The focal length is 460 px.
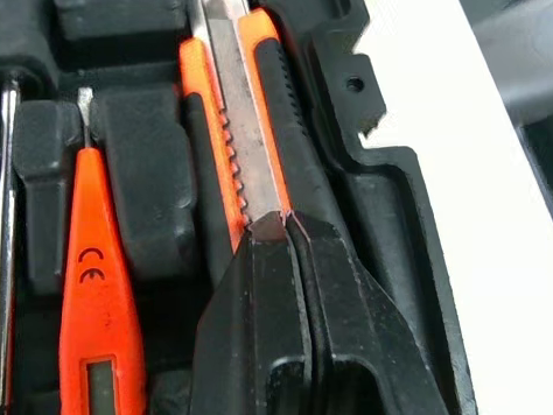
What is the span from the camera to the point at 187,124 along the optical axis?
0.394ft

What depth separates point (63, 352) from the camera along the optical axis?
0.097 m

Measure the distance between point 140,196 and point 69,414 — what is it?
0.050m

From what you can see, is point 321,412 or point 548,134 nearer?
point 321,412

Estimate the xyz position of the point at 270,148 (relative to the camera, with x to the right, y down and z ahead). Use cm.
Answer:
(-0.2, -1.5, 11.6)

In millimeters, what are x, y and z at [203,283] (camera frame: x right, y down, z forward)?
(-18, 19, 115)

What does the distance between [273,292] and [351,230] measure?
5.2cm

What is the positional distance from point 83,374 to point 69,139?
0.186ft

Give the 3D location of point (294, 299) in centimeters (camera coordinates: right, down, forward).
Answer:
(0.3, 1.3, 6.7)

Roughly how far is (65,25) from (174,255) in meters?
0.075

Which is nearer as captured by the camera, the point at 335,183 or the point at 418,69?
the point at 335,183

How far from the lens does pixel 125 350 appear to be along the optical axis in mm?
99

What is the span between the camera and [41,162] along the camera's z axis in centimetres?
10.9

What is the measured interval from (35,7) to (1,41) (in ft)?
0.049

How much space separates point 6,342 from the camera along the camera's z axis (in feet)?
0.324

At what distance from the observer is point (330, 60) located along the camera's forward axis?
0.399 ft

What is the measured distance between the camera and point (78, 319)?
0.099 meters

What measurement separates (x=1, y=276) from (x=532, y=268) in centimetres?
14.2

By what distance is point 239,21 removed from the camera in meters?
0.129

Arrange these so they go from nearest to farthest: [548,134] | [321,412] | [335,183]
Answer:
[321,412], [335,183], [548,134]

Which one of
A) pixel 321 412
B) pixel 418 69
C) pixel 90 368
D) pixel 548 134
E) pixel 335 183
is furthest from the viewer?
pixel 548 134

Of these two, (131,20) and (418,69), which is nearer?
(131,20)

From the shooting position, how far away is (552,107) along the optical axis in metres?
0.349
